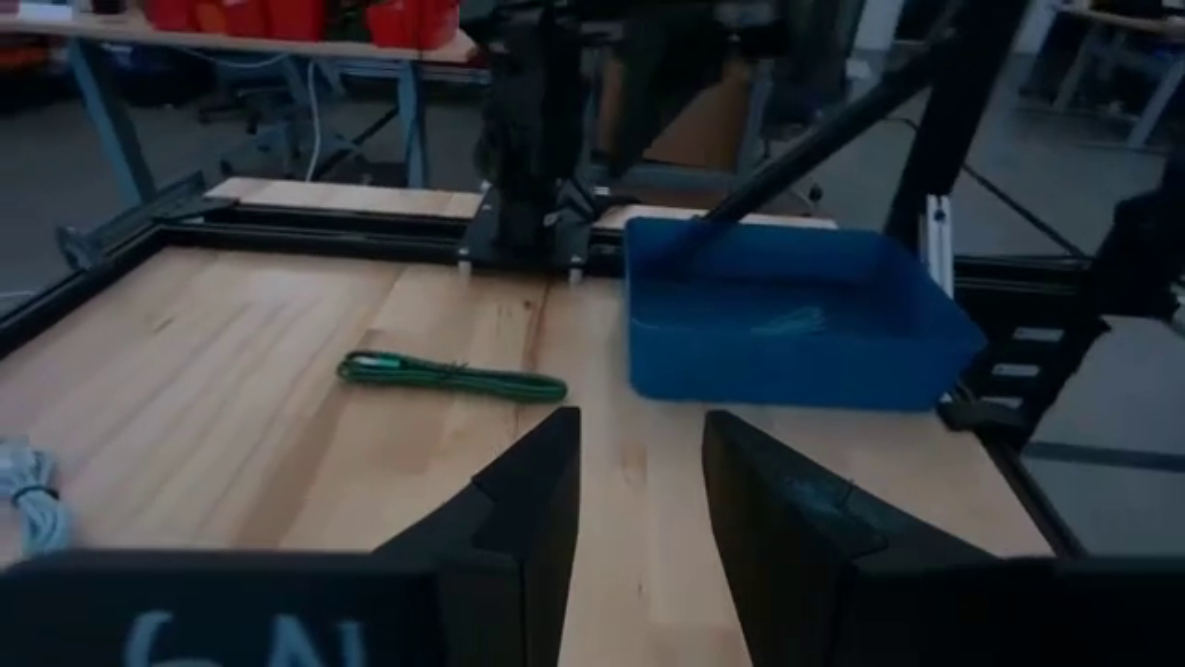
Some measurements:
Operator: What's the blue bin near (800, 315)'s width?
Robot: roughly 269 mm
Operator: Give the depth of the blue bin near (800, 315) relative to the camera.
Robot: roughly 537 mm
